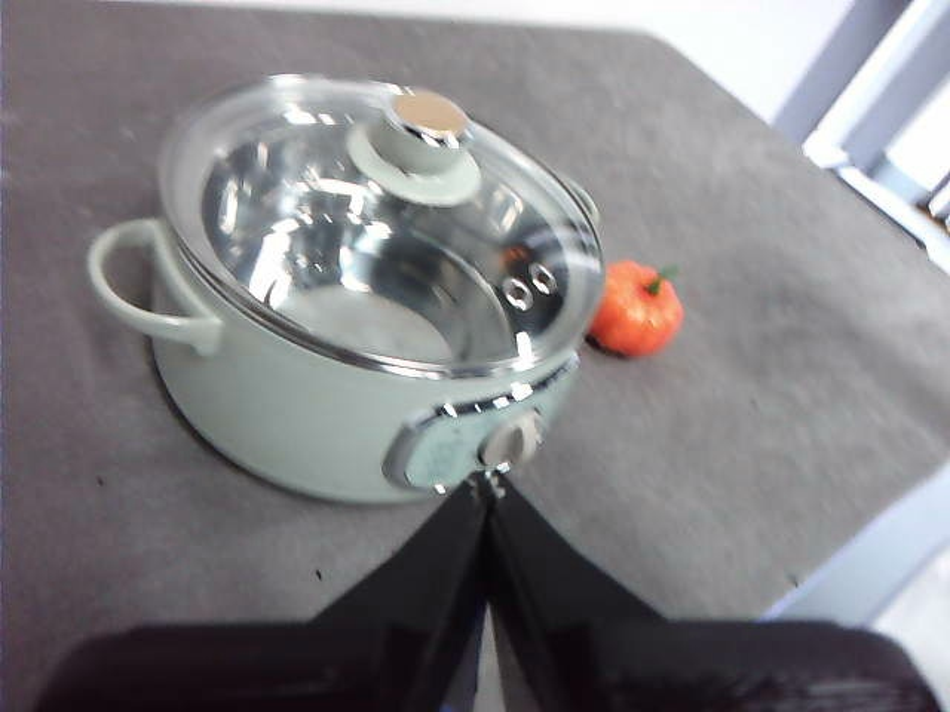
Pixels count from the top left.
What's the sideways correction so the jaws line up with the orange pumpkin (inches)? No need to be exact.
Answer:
right by 5
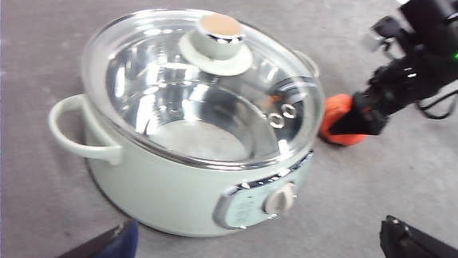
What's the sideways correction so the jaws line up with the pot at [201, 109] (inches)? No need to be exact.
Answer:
left by 3
